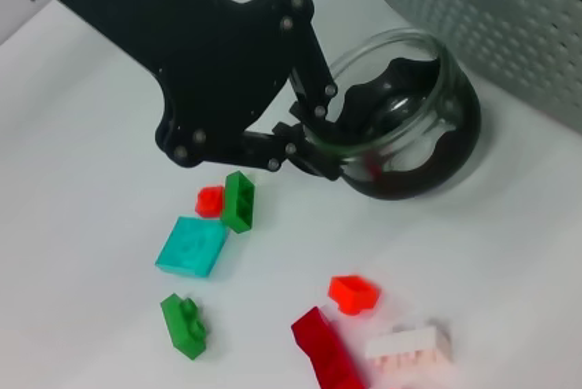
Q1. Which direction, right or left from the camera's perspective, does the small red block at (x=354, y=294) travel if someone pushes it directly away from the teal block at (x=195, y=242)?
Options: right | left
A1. right

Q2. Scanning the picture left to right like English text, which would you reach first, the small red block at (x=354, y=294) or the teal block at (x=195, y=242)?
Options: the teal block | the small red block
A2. the teal block

